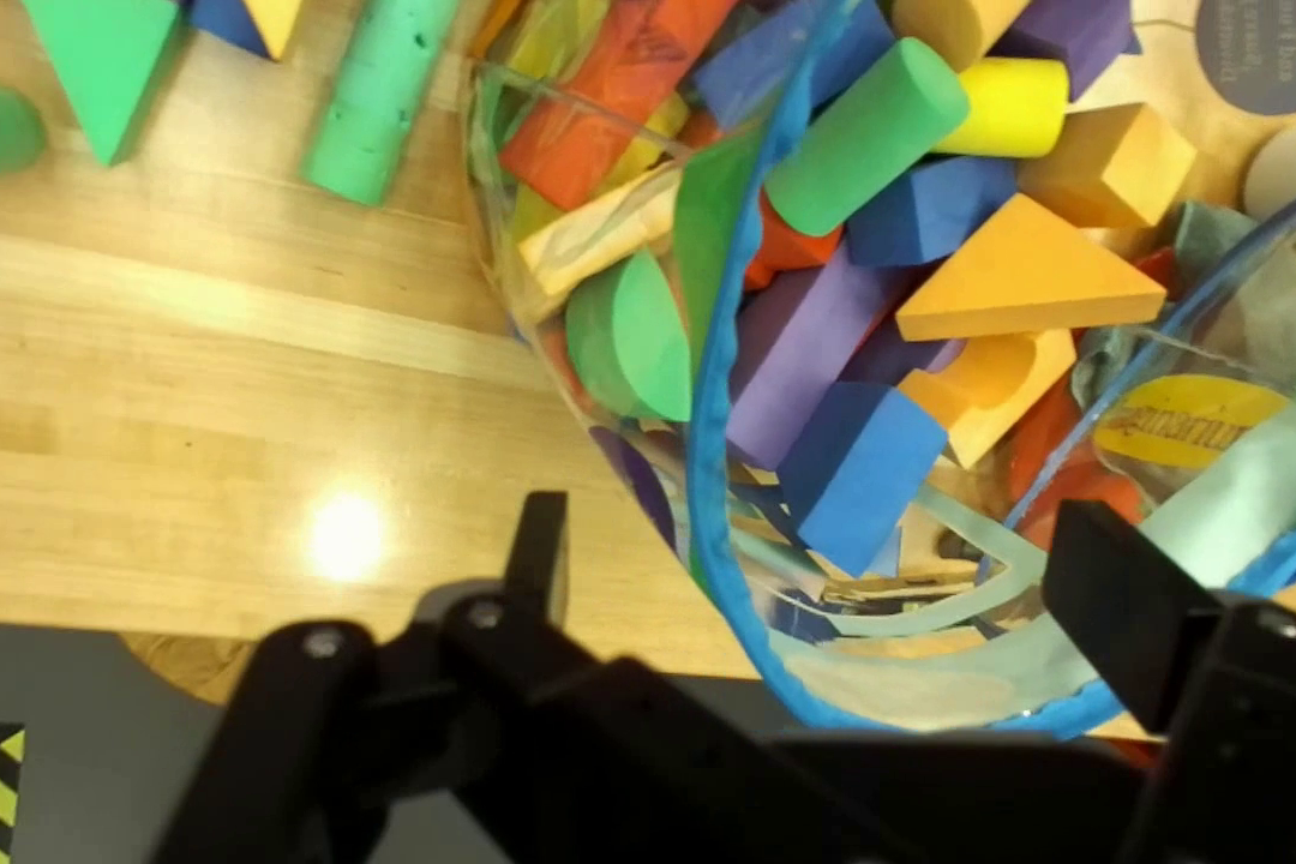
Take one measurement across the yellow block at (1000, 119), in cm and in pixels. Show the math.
True span ≈ 3.7 cm
Edges: (998, 156), (1004, 58)
Span in the image = √((1004 − 998)² + (156 − 58)²) = 98 px
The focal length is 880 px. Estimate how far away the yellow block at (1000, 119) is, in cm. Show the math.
Distance = focal length × true span / span in the image = 880 × 3.7 / 98 = 33.2 cm
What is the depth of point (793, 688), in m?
0.23
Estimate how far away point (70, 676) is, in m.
1.52
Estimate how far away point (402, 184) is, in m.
0.43
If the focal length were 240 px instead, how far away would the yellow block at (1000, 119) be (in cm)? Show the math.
Distance = focal length × true span / span in the image = 240 × 3.7 / 98 = 9.1 cm
